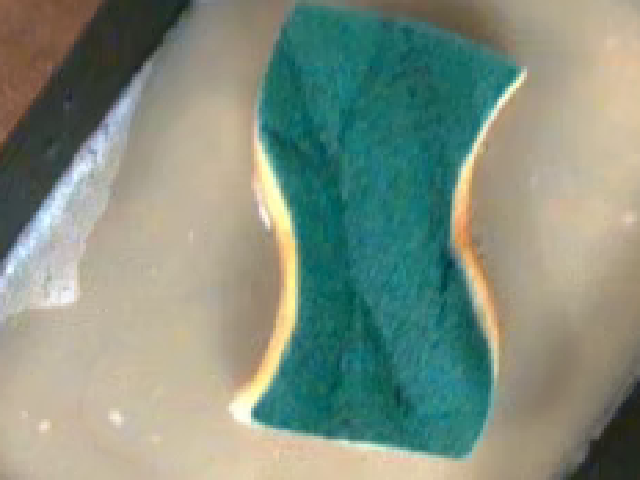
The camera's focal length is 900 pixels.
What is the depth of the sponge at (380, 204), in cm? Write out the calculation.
Actual size ≈ 11.3 cm
Edges: (360, 443), (397, 20)
Apparent size = √((397 - 360)² + (443 - 20)²) = 425 px
Depth = focal length × actual size / apparent size = 900 × 11.3 / 425 = 23.9 cm
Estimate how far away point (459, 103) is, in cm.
24.0
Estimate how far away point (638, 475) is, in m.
0.243
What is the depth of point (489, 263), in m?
0.271
